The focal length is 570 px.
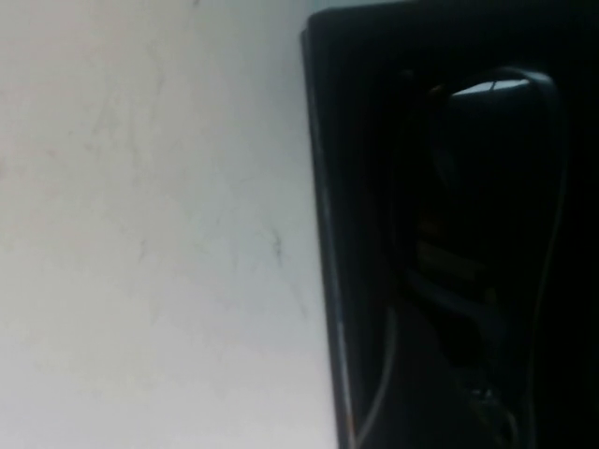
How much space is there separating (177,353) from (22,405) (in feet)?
0.173

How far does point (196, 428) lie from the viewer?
0.180 m

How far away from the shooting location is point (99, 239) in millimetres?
171

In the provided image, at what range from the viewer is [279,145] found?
0.537ft

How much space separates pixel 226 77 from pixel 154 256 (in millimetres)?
57

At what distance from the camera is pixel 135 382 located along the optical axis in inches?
6.98

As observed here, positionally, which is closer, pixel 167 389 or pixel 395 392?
pixel 395 392

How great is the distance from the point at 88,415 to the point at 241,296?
6.3 centimetres

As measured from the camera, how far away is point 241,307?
17.2cm

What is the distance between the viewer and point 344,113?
0.464 ft

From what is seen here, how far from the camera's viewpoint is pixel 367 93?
0.141m

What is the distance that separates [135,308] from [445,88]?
10.9 cm

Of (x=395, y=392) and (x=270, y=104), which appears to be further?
(x=270, y=104)

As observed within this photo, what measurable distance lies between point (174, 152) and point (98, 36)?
3.8 cm

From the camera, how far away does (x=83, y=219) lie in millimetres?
170

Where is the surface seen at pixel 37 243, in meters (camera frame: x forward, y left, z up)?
(0.173, 0.078, -0.002)

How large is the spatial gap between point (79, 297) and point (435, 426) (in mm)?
133

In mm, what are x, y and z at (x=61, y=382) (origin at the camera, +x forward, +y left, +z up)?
(179, 74, -45)

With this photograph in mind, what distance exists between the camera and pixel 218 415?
0.179 metres

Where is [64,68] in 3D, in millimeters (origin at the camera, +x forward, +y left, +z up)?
(164, 67, 48)
